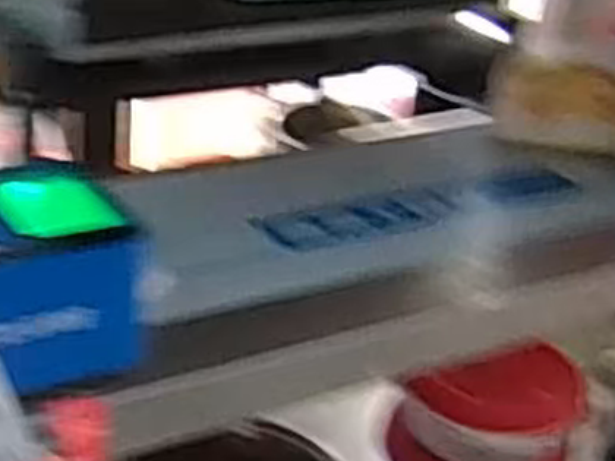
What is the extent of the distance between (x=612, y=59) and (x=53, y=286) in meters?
0.706

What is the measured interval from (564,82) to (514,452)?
0.354m

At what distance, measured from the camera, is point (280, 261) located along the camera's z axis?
880 mm

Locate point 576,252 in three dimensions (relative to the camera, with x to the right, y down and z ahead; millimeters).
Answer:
(252, 21, 1110)

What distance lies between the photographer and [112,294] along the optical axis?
26.05 inches

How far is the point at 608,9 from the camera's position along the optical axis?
45.07 inches

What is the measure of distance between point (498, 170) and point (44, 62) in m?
0.433

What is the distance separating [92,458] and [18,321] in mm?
87

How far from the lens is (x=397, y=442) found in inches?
41.34

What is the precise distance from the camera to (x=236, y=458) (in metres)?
1.044

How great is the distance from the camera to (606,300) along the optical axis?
4.363 ft

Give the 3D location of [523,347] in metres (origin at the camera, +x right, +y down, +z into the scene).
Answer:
(0.185, 0.101, 1.008)

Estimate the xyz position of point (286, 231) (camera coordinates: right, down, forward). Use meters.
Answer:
(-0.016, 0.001, 0.896)

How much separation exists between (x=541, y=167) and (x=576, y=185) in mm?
36

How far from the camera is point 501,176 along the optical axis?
1.126m

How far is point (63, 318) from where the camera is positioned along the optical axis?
0.634 m

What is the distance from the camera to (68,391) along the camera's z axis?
667 mm

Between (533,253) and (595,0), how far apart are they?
249mm
